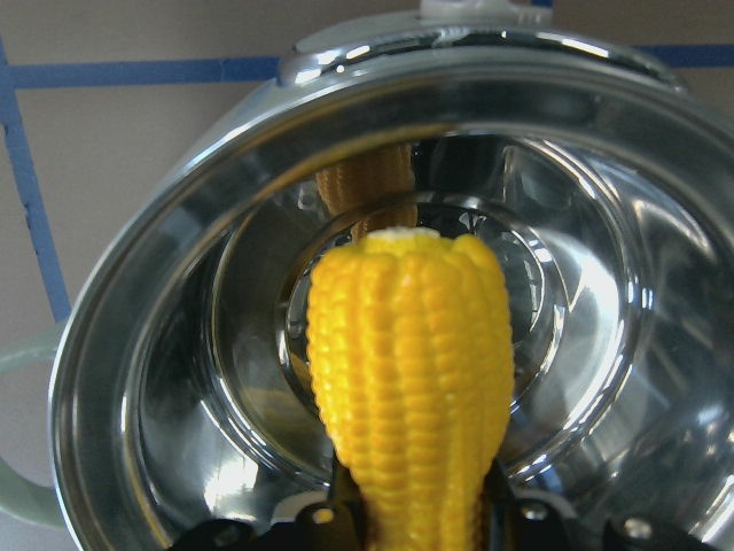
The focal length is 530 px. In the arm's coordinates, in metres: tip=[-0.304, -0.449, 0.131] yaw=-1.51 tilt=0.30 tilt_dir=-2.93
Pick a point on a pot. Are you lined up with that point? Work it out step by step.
Pot: at (602, 280)
Spot straight below the gripper: (381, 288)
Gap right in the image: about 0.095 m
Gap up in the image: about 0.023 m
Image right, in the arm's axes = (cos(yaw), sin(yaw)) = (cos(-1.51), sin(-1.51)) = (0.061, -0.998)
Image up, in the arm's axes = (-sin(yaw), cos(yaw)) = (0.998, 0.061)
Move = gap right * image right + gap up * image up = 0.095 * (0.061, -0.998) + 0.023 * (0.998, 0.061) = (0.029, -0.093) m
Goal = tip + move = (-0.304, -0.449) + (0.029, -0.093) = (-0.275, -0.542) m
Length of the move = sqrt(0.029^2 + (-0.093)^2) = 0.097 m
Lined up (within 0.02 m)? 0.097 >= 0.02, so no
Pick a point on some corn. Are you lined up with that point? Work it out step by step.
Corn: at (411, 343)
Spot straight below the gripper: (381, 288)
Gap right in the image: about -0.003 m
Gap up in the image: about 0.055 m (measured in the arm's xy plane; from this camera angle, the point appears below the landing spot)
Image right, in the arm's axes = (cos(yaw), sin(yaw)) = (cos(-1.51), sin(-1.51)) = (0.061, -0.998)
Image up, in the arm's axes = (-sin(yaw), cos(yaw)) = (0.998, 0.061)
Move = gap right * image right + gap up * image up = -0.003 * (0.061, -0.998) + 0.055 * (0.998, 0.061) = (0.055, 0.006) m
Goal = tip + move = (-0.304, -0.449) + (0.055, 0.006) = (-0.249, -0.443) m
Length of the move = sqrt(0.055^2 + 0.006^2) = 0.055 m
Lined up (within 0.02 m)? 0.055 >= 0.02, so no
